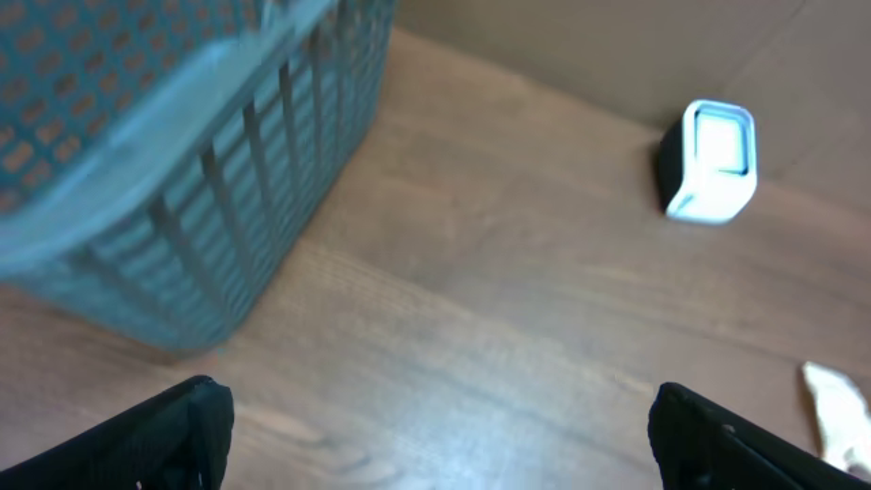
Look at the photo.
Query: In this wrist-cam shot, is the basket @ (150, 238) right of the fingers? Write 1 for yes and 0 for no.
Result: 0
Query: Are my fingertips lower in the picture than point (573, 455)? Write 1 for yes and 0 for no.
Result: 0.
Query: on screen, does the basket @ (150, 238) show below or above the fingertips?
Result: Above.
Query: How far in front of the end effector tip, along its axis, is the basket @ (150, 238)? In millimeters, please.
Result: Roughly 115 mm.
